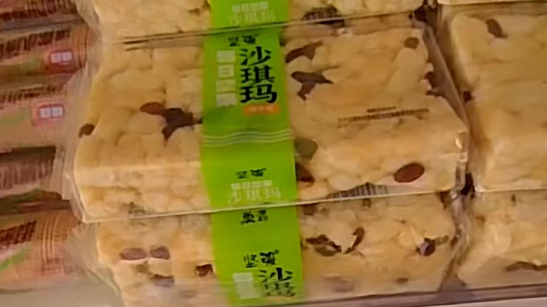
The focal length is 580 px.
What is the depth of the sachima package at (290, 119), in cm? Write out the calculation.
Opposite edges: (71, 137), (459, 104)
True size ≈ 16.8 cm
Apparent size = sqrt((459 - 71)^2 + (137 - 104)^2) = 389 px
Distance from the camera = focal length * true size / apparent size = 580 * 16.8 / 389 = 25.0 cm
